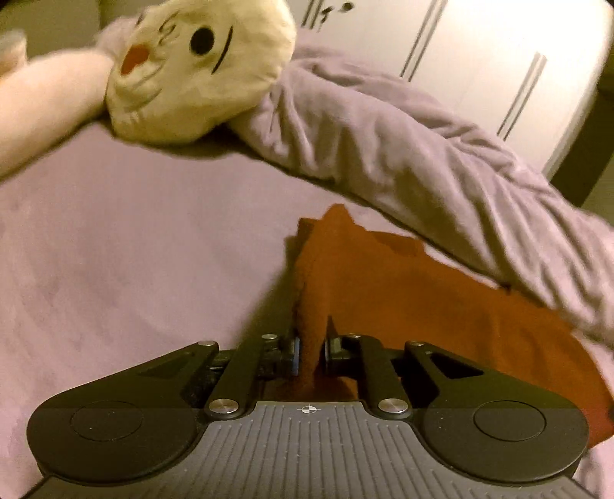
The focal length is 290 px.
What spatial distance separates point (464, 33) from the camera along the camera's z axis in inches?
48.78

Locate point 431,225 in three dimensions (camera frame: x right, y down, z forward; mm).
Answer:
(168, -36, 360)

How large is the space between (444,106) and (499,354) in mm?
468

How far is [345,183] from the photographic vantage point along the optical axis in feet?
1.256

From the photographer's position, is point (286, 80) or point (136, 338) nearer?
point (136, 338)

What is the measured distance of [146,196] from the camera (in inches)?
10.40

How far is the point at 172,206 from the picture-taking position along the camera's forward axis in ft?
0.872

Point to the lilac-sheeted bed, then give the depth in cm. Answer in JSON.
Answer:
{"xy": [115, 249], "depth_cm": 20.6}

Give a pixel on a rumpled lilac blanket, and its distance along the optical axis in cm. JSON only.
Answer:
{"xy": [383, 146], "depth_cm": 34.7}

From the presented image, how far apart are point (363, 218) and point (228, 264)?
0.629ft

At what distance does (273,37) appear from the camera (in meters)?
0.268

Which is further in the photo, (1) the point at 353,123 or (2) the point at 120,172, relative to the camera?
(1) the point at 353,123

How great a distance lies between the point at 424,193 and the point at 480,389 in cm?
32.7

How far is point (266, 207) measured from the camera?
0.311 m

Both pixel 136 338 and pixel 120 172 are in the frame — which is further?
pixel 120 172

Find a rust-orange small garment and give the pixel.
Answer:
(403, 291)

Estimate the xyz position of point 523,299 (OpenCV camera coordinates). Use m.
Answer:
(0.315, 0.067, 0.325)

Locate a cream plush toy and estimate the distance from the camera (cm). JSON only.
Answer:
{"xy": [199, 69], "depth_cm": 27.6}

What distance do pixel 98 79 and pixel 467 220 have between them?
58.4 cm

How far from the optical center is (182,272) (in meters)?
0.216

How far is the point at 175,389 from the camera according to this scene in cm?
6.2
